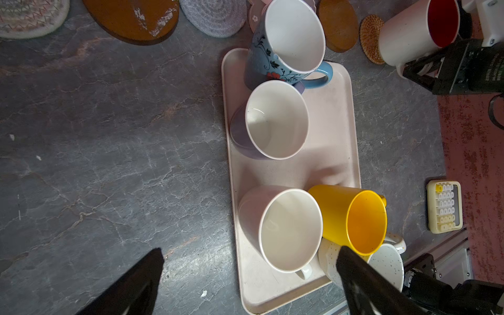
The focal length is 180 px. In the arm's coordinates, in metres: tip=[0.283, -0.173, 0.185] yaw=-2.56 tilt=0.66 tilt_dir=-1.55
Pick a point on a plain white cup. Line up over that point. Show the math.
Plain white cup: at (296, 231)
Going straight down, the gripper lands at: (204, 203)
Offset right in the picture ≈ 0.108 m
Offset up in the picture ≈ -0.030 m
Picture right, in the arm's axes = (cos(yaw), sin(yaw)) = (cos(-2.56), sin(-2.56)) = (-0.836, -0.549)
Picture up, in the arm's axes = (-sin(yaw), cos(yaw)) = (0.549, -0.836)
Move = offset right × picture right + offset up × picture up = 0.108 × (-0.836, -0.549) + (-0.030) × (0.549, -0.836) = (-0.107, -0.034) m
Target = tip + move = (0.283, -0.173) + (-0.107, -0.034) = (0.176, -0.207) m
Distance to move = √((-0.107)² + (-0.034)²) = 0.112 m
Already lined up (within 0.02 m)? 0.112 ≥ 0.02, so no
